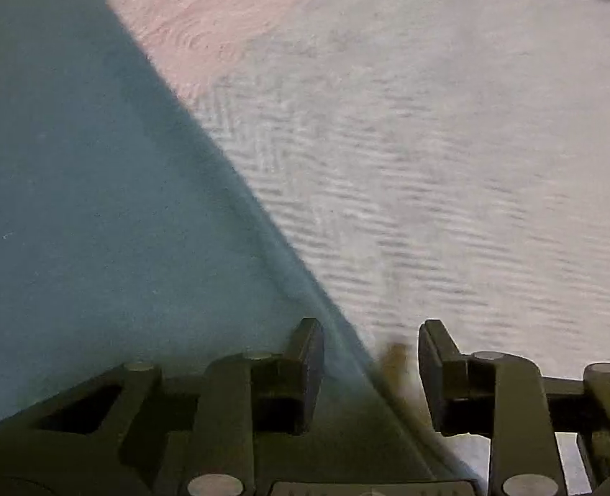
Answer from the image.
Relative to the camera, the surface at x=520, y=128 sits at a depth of 21.8 centimeters.
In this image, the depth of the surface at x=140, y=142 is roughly 17.9 centimeters.
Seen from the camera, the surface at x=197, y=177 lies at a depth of 18.1 centimeters.
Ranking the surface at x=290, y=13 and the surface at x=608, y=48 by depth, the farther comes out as the surface at x=608, y=48.
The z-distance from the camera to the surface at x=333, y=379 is 17.3 centimeters.
